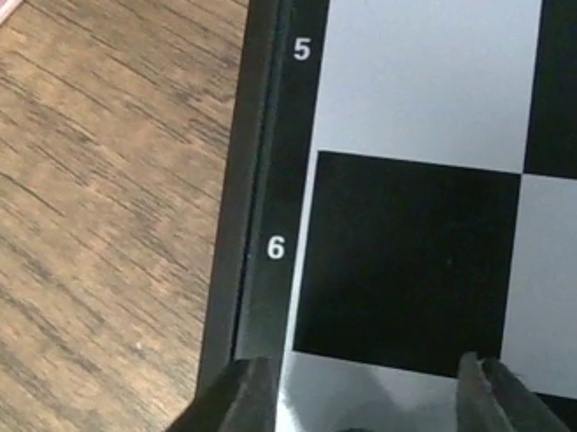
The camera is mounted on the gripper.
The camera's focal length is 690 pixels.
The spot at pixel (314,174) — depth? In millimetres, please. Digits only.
108
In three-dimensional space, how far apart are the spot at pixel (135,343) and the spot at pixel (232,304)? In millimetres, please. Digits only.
30
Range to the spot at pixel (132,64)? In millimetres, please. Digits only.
133
